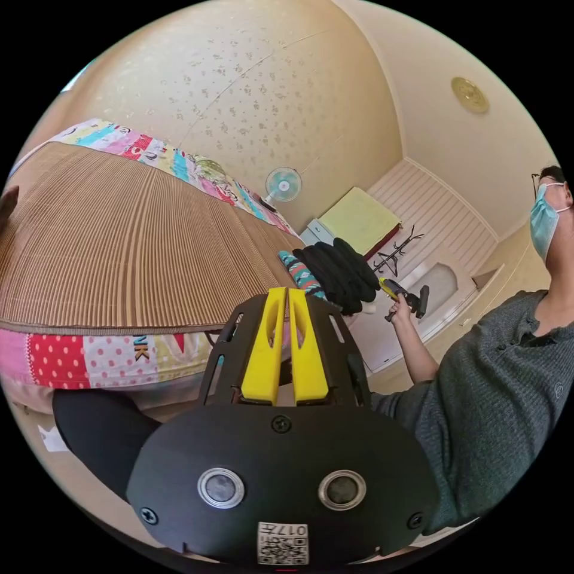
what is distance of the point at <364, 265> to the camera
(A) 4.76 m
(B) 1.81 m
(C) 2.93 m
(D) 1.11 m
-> (D) 1.11 m
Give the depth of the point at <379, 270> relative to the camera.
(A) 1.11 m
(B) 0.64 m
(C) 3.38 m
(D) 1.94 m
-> (C) 3.38 m
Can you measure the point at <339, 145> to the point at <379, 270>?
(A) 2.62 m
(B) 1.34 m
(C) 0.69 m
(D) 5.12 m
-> (A) 2.62 m
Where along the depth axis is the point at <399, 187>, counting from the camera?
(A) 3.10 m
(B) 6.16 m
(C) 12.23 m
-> (A) 3.10 m
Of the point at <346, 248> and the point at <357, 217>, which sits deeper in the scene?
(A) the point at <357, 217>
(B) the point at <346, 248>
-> (A) the point at <357, 217>
